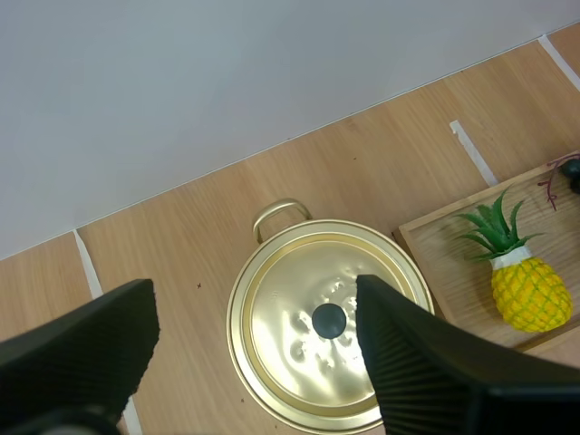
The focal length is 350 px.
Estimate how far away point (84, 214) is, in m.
0.380
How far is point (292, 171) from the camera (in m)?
0.410
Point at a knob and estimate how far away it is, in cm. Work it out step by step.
Position in the image: (329, 320)
Endpoints: (329, 303), (329, 339)
Span in the image = 339 − 303 = 36 px
True span ≈ 2.8 cm
Distance from the camera = focal length × true span / span in the image = 350 × 2.8 / 36 = 27.2 cm
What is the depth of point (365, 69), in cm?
35.1
